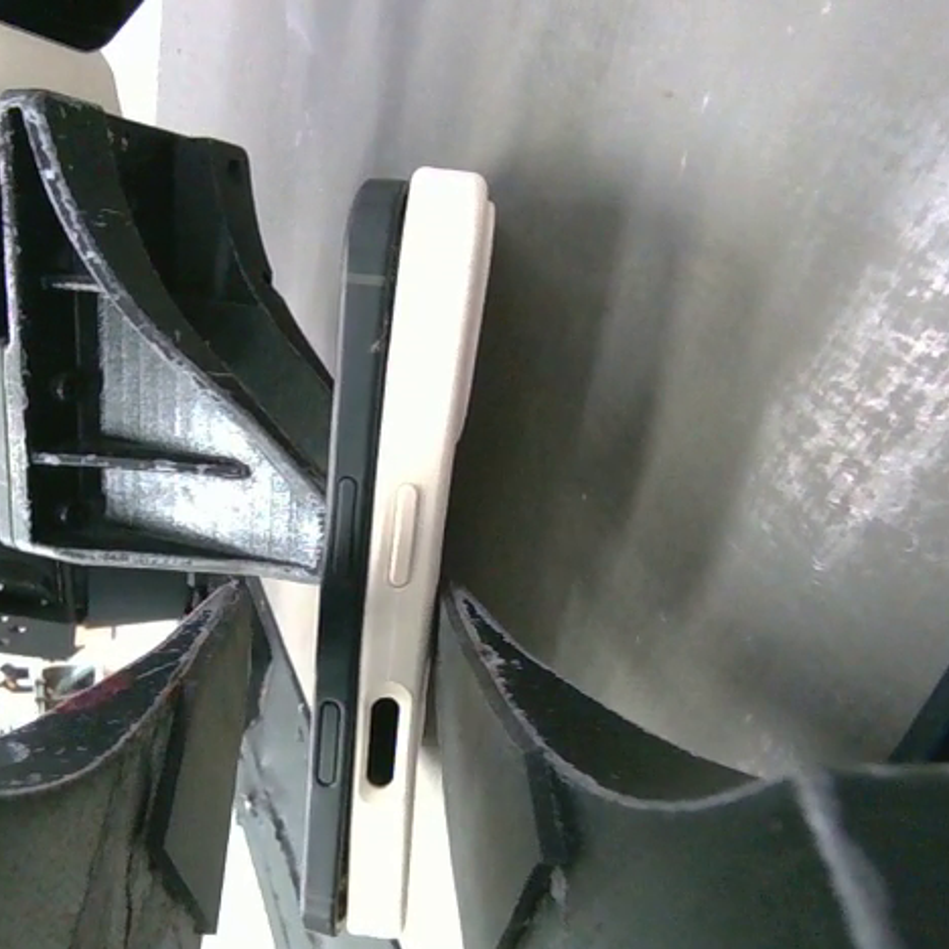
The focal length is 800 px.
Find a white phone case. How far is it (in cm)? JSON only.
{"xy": [449, 224], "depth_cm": 11.5}
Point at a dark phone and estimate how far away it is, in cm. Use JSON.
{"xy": [382, 201], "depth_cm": 11.8}
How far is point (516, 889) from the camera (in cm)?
7.2
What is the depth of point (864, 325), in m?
0.100
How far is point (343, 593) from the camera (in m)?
0.135
